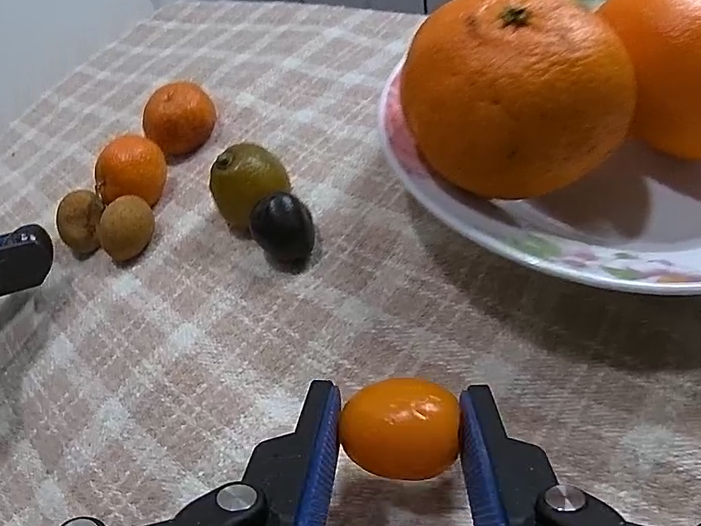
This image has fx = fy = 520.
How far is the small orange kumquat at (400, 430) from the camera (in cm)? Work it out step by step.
Actual size ≈ 2.3 cm
Edges: (400, 377), (400, 481)
Size in the image = 481 - 377 = 104 px
Distance from the camera = focal length · actual size / size in the image = 520 · 2.3 / 104 = 11.5 cm
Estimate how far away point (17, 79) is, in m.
0.350
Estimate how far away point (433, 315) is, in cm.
16.2
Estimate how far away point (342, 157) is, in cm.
22.1
